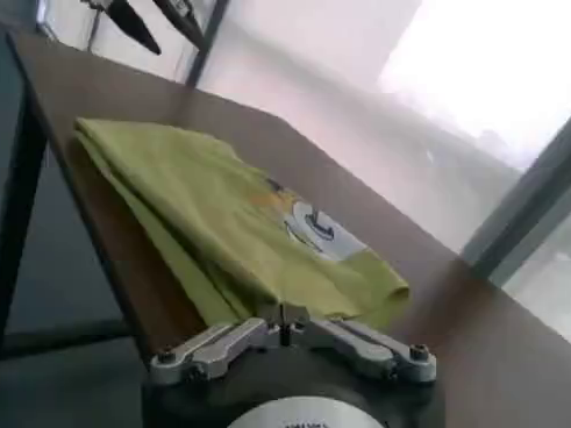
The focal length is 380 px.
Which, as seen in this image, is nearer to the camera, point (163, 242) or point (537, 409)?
point (163, 242)

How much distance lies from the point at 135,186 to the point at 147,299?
10.8 centimetres

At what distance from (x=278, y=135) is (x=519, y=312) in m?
0.52

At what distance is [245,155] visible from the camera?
0.56 m

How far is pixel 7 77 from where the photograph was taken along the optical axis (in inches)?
80.35

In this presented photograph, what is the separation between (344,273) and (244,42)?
122.1 cm

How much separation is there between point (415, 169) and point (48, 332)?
947 millimetres

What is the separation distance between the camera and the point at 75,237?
120.5cm

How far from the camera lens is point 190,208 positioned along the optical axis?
28.6cm

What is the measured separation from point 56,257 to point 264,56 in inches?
35.90

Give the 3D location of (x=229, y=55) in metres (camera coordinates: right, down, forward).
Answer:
(-0.207, -0.580, 1.382)

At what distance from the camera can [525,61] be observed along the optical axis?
2.564 ft

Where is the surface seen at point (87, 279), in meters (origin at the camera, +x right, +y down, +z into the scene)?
(-0.574, 0.190, 1.058)

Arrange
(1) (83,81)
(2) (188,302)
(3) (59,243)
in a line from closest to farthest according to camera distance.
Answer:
(2) (188,302) → (1) (83,81) → (3) (59,243)

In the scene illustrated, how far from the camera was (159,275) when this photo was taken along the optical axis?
0.25 meters

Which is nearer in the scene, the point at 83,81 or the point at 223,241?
the point at 223,241

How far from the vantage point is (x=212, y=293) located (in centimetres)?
24.6

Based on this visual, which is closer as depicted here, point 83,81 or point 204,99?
point 83,81

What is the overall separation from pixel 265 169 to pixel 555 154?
57.9cm

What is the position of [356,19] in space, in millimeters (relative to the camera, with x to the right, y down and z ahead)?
(188, -522, 1032)

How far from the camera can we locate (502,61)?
0.81m

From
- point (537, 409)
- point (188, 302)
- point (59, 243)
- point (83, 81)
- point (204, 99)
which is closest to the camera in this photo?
point (188, 302)

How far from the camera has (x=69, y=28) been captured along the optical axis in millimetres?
2887
